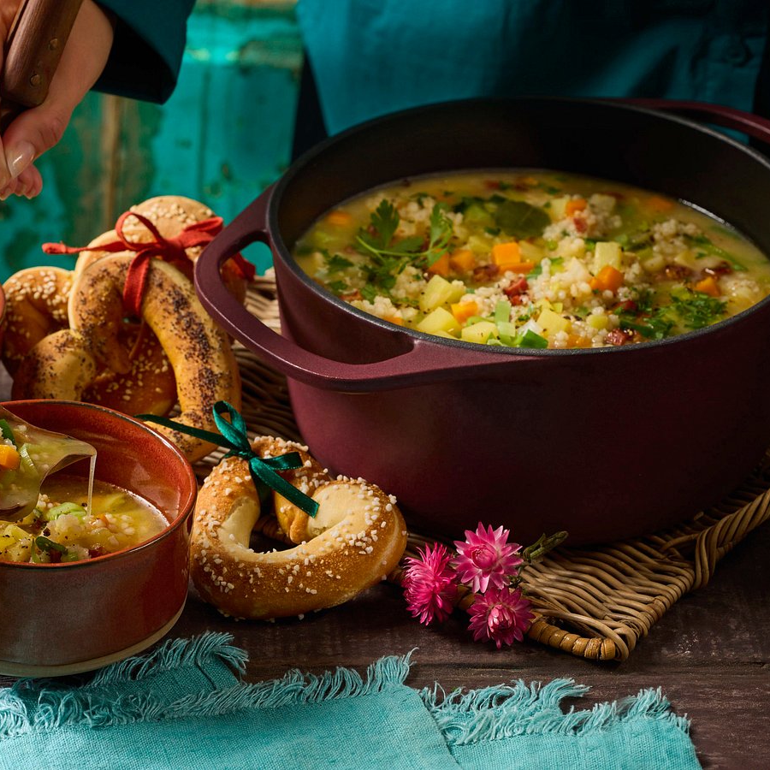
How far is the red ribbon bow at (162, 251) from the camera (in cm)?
101.1
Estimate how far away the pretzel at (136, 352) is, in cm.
98.9
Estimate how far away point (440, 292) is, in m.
0.980
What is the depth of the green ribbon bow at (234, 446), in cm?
93.0
